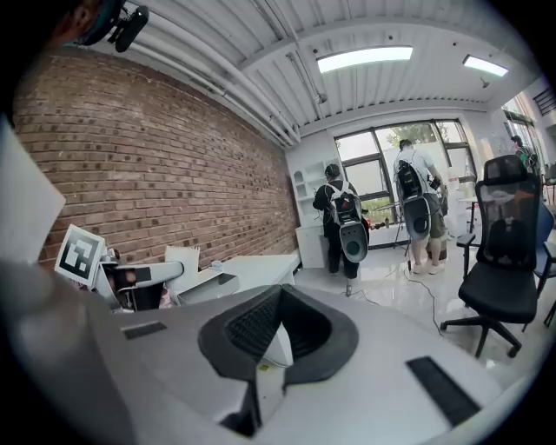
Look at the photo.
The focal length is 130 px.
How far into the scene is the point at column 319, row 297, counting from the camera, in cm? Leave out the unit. 8.3
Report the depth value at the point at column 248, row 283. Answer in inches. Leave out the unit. 22.7
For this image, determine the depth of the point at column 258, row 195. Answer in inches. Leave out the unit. 66.8
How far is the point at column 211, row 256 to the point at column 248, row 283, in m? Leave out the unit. 0.552
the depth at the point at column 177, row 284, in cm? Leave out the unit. 16.6
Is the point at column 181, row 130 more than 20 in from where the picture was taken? Yes.
